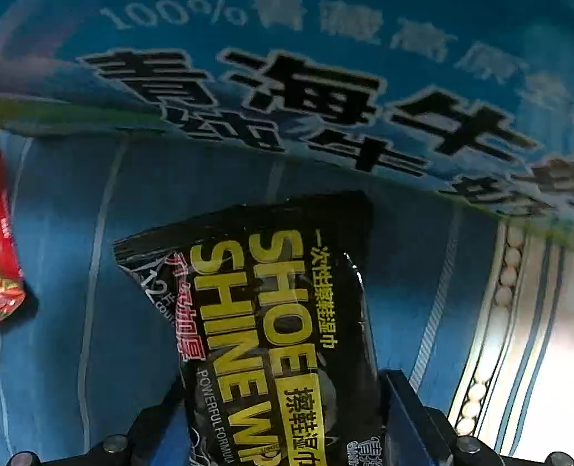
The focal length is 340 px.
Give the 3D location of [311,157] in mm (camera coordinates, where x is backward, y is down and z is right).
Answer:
(-104, -23, 7)

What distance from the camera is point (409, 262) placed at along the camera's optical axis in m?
0.11

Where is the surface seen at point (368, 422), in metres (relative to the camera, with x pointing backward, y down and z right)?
(-0.091, 0.057, 0.025)

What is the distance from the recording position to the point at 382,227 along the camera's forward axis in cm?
10.8

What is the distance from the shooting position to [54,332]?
0.11m

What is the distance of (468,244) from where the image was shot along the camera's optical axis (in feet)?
0.35

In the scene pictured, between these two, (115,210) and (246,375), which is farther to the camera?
(115,210)

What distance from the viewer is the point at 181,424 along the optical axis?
0.283 ft

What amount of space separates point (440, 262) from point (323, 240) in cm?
4.2

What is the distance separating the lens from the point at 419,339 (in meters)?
0.10

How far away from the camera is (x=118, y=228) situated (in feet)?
0.37

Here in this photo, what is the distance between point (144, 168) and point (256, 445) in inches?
3.99

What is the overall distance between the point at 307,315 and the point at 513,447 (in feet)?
0.35

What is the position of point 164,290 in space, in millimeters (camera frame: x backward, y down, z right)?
(-101, 17, -38)

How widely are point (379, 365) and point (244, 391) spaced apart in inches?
1.77

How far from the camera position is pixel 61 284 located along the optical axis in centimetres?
11.3

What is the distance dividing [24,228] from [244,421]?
122 mm

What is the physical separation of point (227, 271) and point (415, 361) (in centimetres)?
6.8

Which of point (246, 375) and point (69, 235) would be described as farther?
point (69, 235)

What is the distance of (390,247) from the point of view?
0.11m
